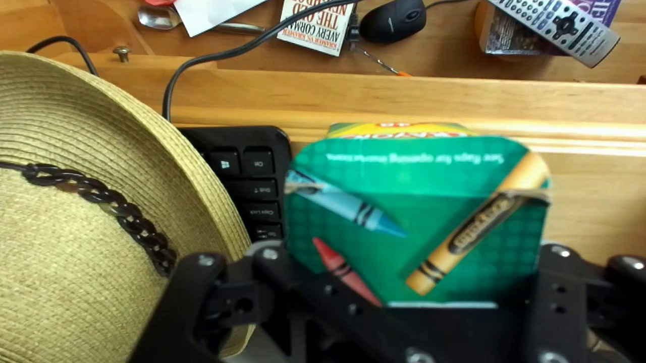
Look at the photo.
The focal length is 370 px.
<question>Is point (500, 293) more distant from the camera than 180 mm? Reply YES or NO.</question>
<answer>NO</answer>
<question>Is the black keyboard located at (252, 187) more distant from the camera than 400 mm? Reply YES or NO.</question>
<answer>NO</answer>
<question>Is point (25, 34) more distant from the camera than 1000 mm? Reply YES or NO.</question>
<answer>NO</answer>
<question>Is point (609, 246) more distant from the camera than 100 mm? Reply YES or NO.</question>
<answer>YES</answer>
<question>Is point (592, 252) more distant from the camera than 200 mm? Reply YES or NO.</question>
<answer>YES</answer>
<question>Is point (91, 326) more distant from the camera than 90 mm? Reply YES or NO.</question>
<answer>YES</answer>
